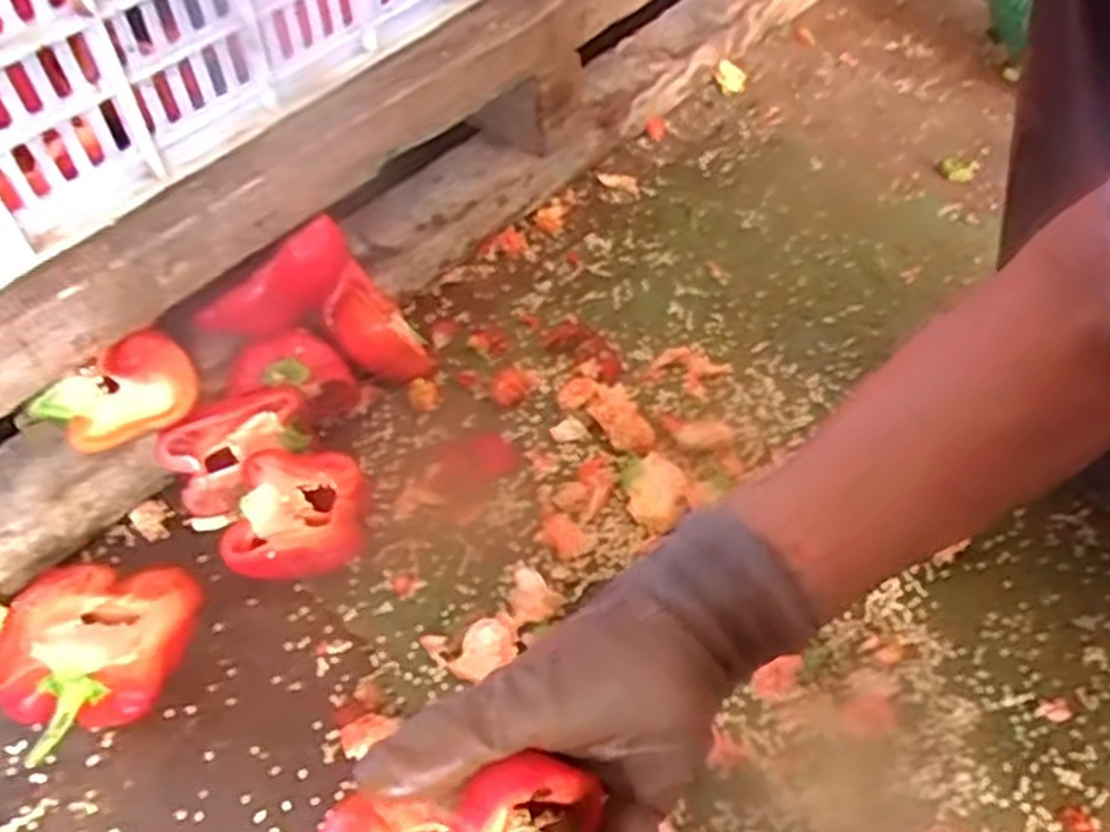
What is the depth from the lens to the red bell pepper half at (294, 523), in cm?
54.4
